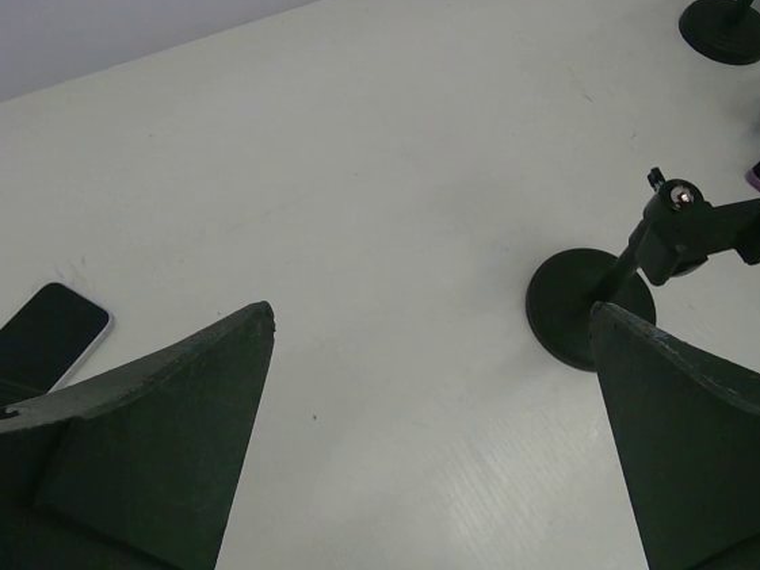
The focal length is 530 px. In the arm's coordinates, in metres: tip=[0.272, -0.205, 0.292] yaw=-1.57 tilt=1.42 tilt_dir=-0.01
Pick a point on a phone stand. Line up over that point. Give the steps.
Phone stand: pixel (682, 230)
Where the gripper would land: (410, 470)
Offset right in the picture ≈ 0.138 m
Offset up in the picture ≈ 0.092 m
Picture right, in the arm's axes = (cos(yaw), sin(yaw)) = (cos(-1.57), sin(-1.57)) = (0.001, -1.000)
Picture up, in the arm's axes = (-sin(yaw), cos(yaw)) = (1.000, 0.001)
Move = offset right × picture right + offset up × picture up = 0.138 × (0.001, -1.000) + 0.092 × (1.000, 0.001) = (0.092, -0.138) m
Goal = tip + move = (0.272, -0.205) + (0.092, -0.138) = (0.364, -0.343) m
Length of the move = √(0.092² + (-0.138)²) = 0.166 m
Lined up to begin with (within 0.02 m)? 0.166 ≥ 0.02, so no
